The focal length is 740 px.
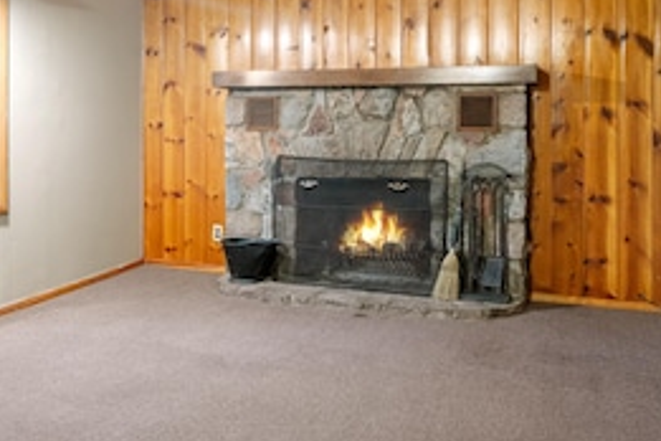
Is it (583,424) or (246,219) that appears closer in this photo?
(583,424)

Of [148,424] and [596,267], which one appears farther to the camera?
[596,267]

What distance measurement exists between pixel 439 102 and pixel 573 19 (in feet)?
3.01

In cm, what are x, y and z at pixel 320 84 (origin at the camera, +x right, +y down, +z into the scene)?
(-8, -89, 480)

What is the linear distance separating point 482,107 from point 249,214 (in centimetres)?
167

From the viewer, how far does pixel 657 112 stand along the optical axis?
4.47m

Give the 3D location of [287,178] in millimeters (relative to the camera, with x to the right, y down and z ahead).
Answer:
(-301, -292, 4942)

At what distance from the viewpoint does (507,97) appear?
4550 mm

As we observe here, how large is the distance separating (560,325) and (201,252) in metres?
2.46

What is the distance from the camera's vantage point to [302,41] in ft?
16.4

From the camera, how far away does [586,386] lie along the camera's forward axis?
338 centimetres

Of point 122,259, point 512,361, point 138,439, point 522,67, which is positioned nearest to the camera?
point 138,439

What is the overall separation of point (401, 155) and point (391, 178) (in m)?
0.16

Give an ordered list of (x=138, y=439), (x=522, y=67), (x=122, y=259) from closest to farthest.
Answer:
1. (x=138, y=439)
2. (x=522, y=67)
3. (x=122, y=259)

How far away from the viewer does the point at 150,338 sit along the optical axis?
3841 mm

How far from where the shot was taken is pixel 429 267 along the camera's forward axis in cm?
471

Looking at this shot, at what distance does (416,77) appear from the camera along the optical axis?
459 centimetres

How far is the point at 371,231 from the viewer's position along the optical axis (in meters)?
4.83

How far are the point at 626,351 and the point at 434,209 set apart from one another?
132 centimetres

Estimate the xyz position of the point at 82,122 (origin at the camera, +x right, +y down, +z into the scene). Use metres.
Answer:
(-1.65, -0.65, 4.74)

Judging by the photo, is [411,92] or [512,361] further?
[411,92]

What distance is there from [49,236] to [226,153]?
1319mm

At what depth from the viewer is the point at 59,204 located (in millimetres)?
4585
